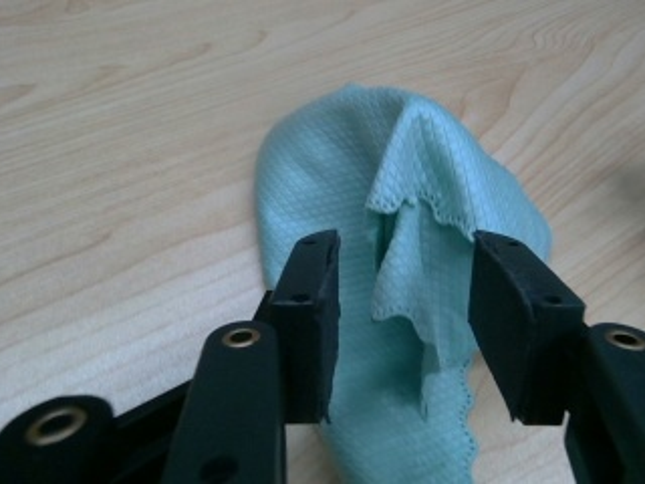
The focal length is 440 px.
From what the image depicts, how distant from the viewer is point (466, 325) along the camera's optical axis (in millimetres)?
122

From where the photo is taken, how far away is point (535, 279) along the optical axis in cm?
7.6

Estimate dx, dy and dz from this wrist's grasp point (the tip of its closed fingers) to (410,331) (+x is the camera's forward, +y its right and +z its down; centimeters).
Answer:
(2.9, 0.9, 2.2)

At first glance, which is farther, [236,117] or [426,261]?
[236,117]

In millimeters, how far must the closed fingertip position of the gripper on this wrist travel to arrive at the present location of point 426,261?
10

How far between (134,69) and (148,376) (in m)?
0.154

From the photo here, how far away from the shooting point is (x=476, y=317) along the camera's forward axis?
0.308 feet

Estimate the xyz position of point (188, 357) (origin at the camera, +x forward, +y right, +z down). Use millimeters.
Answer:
(142, -42, 37)

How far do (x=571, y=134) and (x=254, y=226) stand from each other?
0.180m

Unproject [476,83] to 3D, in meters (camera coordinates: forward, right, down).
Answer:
(0.246, 0.089, -0.092)

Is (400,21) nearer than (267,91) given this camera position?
No

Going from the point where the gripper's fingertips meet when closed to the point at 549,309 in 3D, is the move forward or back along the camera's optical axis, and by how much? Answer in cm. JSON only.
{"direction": "back", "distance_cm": 4.5}

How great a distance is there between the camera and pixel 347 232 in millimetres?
162

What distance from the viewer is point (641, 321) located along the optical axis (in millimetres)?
164

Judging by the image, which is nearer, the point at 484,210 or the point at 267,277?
the point at 484,210

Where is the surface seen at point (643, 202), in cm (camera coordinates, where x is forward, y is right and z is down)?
(20.3, 16.0, -2.0)

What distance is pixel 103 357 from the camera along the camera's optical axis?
0.140 meters

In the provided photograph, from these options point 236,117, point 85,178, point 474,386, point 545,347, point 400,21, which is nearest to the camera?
point 545,347

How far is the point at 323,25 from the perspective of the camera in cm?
26.4

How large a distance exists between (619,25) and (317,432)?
36.9 cm

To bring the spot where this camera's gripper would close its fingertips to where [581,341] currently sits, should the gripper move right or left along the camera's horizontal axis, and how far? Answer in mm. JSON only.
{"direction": "right", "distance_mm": 22}

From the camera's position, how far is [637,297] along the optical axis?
0.170 m

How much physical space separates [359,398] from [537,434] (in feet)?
0.205

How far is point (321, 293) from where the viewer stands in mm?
77

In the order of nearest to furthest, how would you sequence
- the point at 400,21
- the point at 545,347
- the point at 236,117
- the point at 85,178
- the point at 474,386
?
1. the point at 545,347
2. the point at 474,386
3. the point at 85,178
4. the point at 236,117
5. the point at 400,21

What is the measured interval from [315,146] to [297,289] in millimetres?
100

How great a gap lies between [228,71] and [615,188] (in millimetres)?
205
